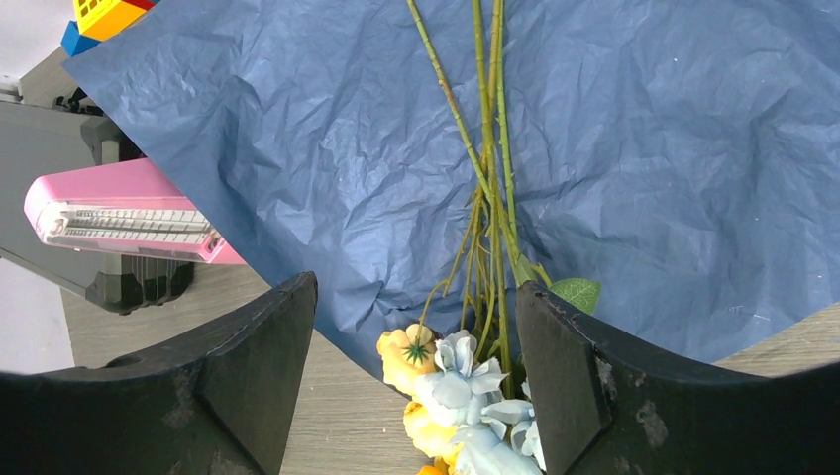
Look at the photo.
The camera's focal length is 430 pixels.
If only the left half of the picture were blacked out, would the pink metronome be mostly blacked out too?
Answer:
yes
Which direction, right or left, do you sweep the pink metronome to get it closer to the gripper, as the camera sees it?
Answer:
right
